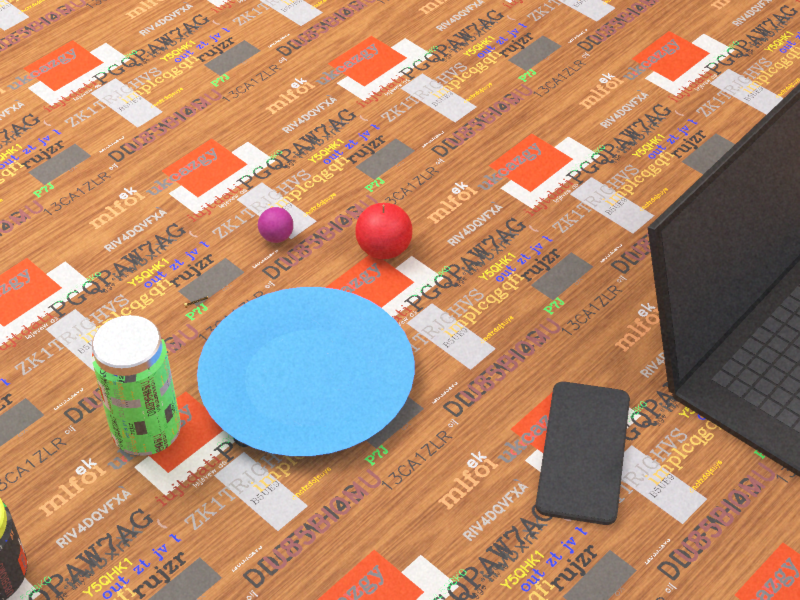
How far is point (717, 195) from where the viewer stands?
140.8 cm

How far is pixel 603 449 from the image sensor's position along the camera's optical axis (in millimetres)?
1425

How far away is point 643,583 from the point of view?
1.335 metres

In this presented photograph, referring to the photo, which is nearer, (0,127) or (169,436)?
(169,436)

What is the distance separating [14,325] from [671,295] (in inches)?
27.04

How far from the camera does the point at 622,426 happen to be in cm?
144.3

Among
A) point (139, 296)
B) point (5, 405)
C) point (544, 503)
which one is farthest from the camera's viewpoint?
point (139, 296)

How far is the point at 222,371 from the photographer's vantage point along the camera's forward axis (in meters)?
1.488

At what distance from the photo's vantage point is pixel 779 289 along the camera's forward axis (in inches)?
61.34

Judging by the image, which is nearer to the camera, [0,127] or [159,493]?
[159,493]

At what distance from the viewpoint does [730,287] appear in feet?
4.872

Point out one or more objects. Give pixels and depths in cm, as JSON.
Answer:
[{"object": "ball", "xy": [275, 224], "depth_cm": 159.6}, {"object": "phone", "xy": [583, 453], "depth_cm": 142.2}]

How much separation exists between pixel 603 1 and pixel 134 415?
898 millimetres

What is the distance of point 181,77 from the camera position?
1.816 m

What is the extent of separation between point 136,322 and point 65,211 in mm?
348

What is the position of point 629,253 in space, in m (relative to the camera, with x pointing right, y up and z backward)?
(0.254, 0.051, -1.611)

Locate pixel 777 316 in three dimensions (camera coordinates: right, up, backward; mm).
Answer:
(397, -17, -1531)

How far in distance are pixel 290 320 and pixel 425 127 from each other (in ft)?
1.133
